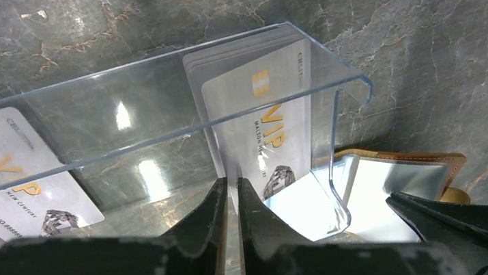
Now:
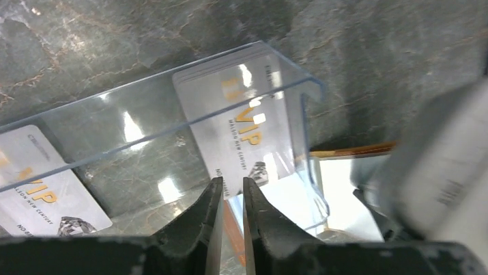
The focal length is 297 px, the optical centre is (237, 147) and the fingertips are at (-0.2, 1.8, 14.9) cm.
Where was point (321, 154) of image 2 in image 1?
[364, 153]
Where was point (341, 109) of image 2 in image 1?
[392, 111]
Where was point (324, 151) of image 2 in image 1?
[367, 151]
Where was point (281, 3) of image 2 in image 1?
out of view
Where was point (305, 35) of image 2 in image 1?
[380, 30]
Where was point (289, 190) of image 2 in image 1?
[307, 196]
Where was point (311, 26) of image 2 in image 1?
[389, 21]
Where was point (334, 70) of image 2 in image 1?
[397, 71]
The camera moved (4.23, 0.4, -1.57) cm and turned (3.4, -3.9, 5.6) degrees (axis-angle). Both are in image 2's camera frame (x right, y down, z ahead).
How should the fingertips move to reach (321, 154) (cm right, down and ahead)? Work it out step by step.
Same point in image 1: (364, 153)
Lens distortion: small
With the camera's turn undone = (364, 153) rotated by (-3.4, 3.9, -5.6) degrees = (390, 157)
Disparity in x = 390 - 321 = 69 px
Pixels from centre = 390 - 237 = 153 px
Depth = (focal length × move right - pixels from centre × move ahead) / disparity = (297 × 4.23 - 153 × (-1.57)) / 69 = (1256.31 - (-240.21)) / 69 = 1496.52 / 69 = 21.7 cm
Right of the camera = (x - centre x) × depth / focal length = (321 - 237) × 21.7 / 297 = 6.1 cm
Down from the camera = (y - centre y) × depth / focal length = (154 - 147) × 21.7 / 297 = 0.5 cm
Offset = (right, down, depth) - fingertips = (6.1, 0.5, 21.7) - (-0.2, 1.8, 14.9) = (6.3, -1.3, 6.8) cm
Between the fingers? no
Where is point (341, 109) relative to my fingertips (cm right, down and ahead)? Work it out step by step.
Same point in image 1: (392, 111)
Lens distortion: small
With the camera's turn undone = (392, 111) rotated by (-3.4, 3.9, -5.6) degrees = (414, 111)
Disparity in x = 414 - 341 = 73 px
Pixels from centre = 414 - 237 = 177 px
Depth = (focal length × move right - pixels from centre × move ahead) / disparity = (297 × 4.23 - 177 × (-1.57)) / 73 = (1256.31 - (-277.89)) / 73 = 1534.2 / 73 = 21.0 cm
Right of the camera = (x - centre x) × depth / focal length = (341 - 237) × 21.0 / 297 = 7.4 cm
Down from the camera = (y - centre y) × depth / focal length = (109 - 147) × 21.0 / 297 = -2.7 cm
Offset = (right, down, depth) - fingertips = (7.4, -2.7, 21.0) - (-0.2, 1.8, 14.9) = (7.6, -4.5, 6.1) cm
Between the fingers? no
